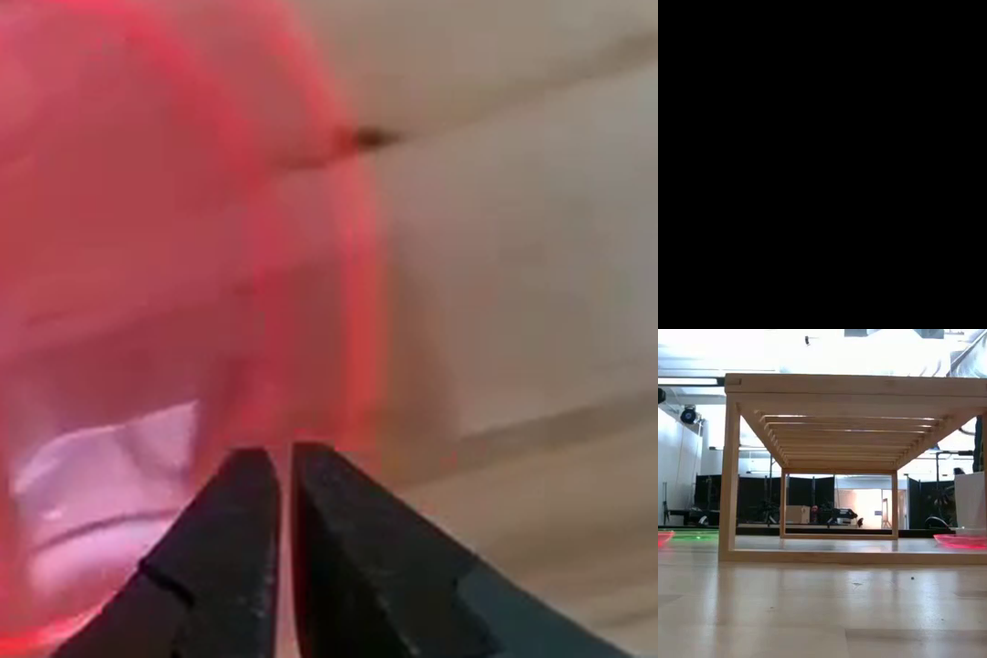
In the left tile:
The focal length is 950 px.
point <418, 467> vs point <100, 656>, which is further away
Point <418, 467>.
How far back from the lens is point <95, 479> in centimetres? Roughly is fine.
~16 cm.
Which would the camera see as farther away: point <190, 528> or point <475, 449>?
Point <475, 449>.
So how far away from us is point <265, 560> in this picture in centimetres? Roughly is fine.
~8 cm.
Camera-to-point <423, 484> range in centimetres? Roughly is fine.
~15 cm.
